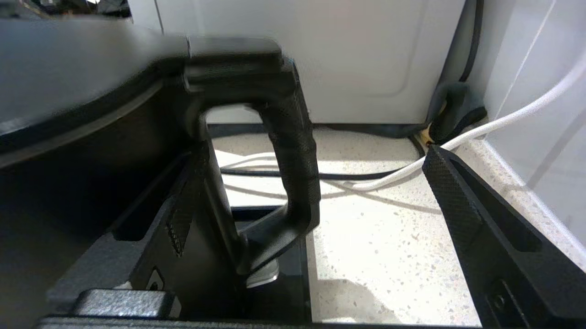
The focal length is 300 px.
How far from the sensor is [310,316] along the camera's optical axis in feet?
0.693

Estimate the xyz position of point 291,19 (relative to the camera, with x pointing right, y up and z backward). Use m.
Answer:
(-0.002, 0.143, -0.287)

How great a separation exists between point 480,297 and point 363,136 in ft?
1.031

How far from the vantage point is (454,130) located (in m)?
0.323

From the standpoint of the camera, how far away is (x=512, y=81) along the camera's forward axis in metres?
0.277

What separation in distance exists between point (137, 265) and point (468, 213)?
0.089 meters

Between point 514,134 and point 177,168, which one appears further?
point 514,134

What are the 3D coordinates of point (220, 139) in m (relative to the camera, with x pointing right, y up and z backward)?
(-0.091, 0.034, -0.367)

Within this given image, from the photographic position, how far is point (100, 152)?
81 millimetres

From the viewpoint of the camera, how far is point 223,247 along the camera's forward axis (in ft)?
0.488

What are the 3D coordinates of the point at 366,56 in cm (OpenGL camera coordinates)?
(7.7, 11.7, -31.3)

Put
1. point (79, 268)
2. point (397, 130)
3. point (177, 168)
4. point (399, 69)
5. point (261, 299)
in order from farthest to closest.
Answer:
point (397, 130), point (399, 69), point (261, 299), point (177, 168), point (79, 268)

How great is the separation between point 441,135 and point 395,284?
0.608ft

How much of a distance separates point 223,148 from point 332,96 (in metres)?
0.142

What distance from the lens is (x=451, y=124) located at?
1.074 feet

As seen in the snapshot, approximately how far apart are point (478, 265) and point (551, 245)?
0.017 metres

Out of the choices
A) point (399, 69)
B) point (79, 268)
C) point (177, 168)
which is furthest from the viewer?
point (399, 69)

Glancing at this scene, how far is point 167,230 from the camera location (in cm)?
8.2

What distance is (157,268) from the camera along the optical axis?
0.249ft

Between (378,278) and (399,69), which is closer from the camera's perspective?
(378,278)

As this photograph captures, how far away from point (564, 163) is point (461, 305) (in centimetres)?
13.8

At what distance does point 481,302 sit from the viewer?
81 mm

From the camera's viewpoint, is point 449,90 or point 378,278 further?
point 449,90
